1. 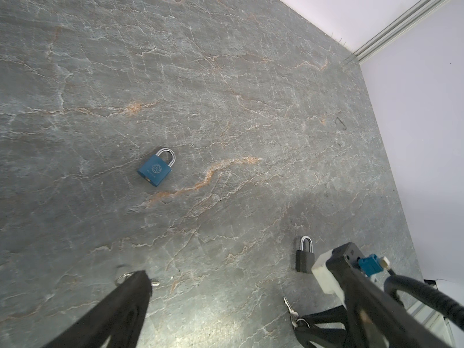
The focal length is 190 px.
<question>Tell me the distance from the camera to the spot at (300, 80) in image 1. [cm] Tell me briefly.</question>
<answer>43 centimetres, roughly.</answer>
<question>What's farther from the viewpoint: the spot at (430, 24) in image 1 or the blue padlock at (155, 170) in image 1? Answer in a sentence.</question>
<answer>The more distant is the spot at (430, 24) in image 1.</answer>
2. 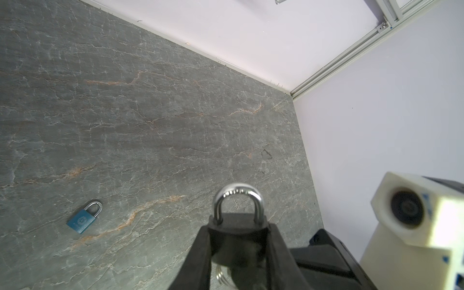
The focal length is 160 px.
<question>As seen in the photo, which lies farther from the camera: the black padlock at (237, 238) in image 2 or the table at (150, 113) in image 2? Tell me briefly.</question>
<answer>Looks like the table.</answer>
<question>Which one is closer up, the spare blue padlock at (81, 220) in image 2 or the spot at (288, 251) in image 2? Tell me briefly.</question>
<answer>The spot at (288, 251) in image 2, I think.</answer>
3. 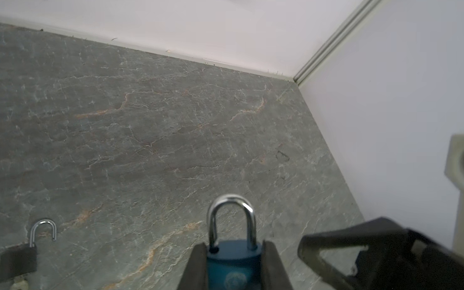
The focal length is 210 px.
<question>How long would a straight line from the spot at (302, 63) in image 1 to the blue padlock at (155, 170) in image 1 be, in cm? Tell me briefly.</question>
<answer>roughly 42 centimetres</answer>
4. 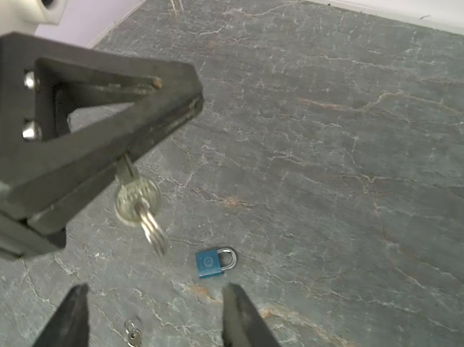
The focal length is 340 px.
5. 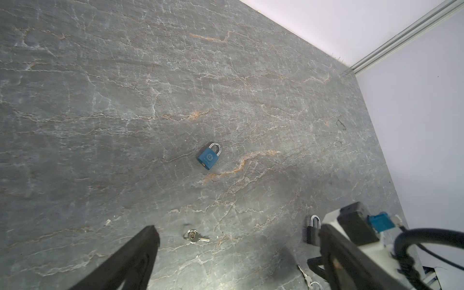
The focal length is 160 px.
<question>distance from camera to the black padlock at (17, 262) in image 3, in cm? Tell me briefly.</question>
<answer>Roughly 26 centimetres.</answer>
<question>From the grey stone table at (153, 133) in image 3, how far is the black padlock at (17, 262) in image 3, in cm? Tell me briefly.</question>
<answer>Straight line: 25 centimetres.</answer>
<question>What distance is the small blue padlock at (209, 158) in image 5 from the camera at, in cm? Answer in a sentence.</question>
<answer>The small blue padlock at (209, 158) in image 5 sits about 25 centimetres away.</answer>
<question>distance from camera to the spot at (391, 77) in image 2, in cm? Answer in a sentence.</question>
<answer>I'd say 53 centimetres.</answer>
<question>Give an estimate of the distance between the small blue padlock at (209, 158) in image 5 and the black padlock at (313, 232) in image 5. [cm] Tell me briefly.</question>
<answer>~24 centimetres</answer>
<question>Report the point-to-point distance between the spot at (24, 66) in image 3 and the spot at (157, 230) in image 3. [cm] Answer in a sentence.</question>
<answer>I'd say 36 centimetres.</answer>
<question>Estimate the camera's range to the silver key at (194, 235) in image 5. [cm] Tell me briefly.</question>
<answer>22 centimetres, roughly.</answer>
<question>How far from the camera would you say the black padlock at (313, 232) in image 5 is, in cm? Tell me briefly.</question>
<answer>Roughly 30 centimetres from the viewpoint.</answer>
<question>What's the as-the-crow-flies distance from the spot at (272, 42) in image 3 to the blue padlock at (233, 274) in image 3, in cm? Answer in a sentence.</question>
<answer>I get 71 centimetres.</answer>
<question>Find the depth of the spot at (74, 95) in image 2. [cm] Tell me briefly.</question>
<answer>30 centimetres, roughly.</answer>
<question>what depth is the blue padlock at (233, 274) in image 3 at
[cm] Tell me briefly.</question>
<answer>Roughly 8 centimetres.</answer>
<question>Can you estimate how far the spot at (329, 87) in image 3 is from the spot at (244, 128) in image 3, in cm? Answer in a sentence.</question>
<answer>My estimate is 40 centimetres.</answer>
